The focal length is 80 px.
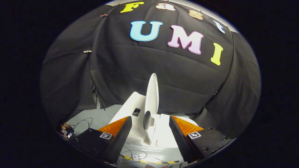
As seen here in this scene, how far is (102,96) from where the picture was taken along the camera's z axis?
3.567 ft

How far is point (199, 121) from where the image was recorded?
1.05 m

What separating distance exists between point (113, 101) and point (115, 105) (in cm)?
34.2

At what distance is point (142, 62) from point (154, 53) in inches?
6.96

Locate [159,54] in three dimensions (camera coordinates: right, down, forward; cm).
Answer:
(7.6, -36.1, 73.0)

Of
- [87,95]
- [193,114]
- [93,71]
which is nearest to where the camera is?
[93,71]

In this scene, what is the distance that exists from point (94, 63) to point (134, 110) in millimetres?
968

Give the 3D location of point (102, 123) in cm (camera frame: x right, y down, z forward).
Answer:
(-96.4, 87.4, 103.0)

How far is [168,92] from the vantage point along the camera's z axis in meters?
0.94

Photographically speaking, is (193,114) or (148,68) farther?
(193,114)

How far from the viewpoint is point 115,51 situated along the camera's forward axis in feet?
2.45

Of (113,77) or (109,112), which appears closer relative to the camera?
(113,77)

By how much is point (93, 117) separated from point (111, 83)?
102.6cm

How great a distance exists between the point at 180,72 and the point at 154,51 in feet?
1.30

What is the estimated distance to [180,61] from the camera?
2.394ft

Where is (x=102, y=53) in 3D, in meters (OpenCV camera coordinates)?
(-0.654, -0.478, 0.758)

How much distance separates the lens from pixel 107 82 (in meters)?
1.01

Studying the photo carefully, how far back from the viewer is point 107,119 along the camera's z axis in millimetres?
1165

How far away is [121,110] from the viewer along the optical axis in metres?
0.39

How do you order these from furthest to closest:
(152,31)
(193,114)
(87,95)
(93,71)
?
1. (193,114)
2. (87,95)
3. (93,71)
4. (152,31)

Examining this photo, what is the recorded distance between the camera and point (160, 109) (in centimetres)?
114.6

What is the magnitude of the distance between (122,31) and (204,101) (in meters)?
1.60
